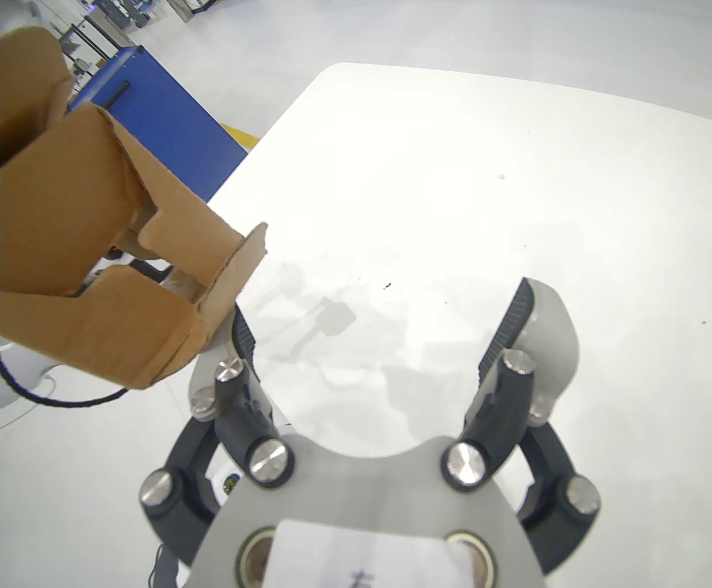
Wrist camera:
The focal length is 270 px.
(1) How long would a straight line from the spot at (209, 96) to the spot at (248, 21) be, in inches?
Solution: 61.4 inches
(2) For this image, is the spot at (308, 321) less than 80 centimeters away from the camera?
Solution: yes
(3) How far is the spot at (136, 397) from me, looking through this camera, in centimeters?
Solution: 124.8 centimeters
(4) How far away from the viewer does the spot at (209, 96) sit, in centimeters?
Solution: 261.4 centimeters
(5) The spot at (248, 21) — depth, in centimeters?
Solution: 320.5 centimeters
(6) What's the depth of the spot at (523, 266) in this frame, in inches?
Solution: 11.8 inches
